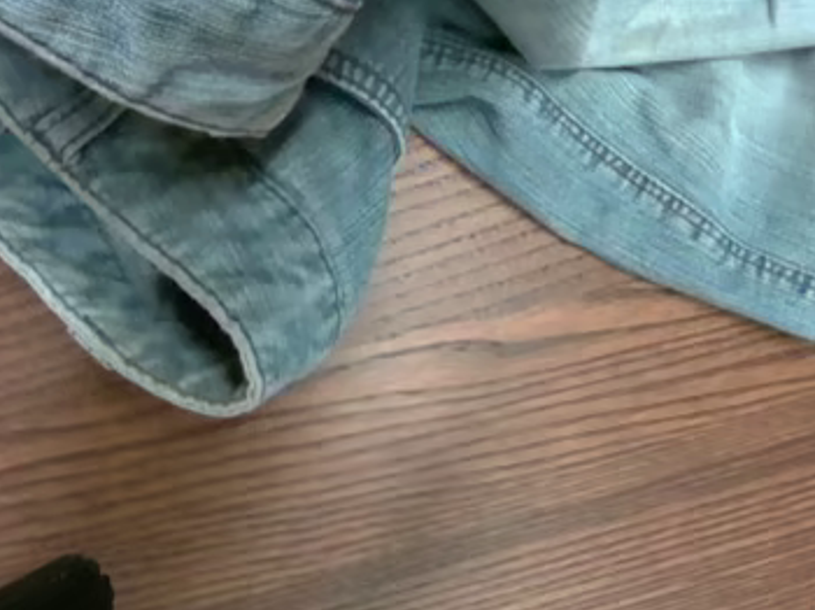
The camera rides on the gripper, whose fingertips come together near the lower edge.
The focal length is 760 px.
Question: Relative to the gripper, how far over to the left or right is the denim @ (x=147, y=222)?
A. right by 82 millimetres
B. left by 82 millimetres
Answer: B

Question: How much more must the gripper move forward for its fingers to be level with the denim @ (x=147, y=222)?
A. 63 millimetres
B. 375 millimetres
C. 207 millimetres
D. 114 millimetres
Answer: D

